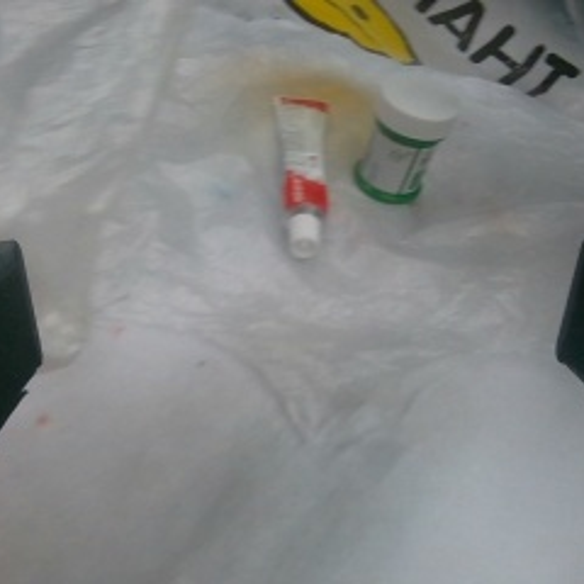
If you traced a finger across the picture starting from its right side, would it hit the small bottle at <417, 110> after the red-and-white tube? no
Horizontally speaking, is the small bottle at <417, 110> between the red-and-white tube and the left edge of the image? no
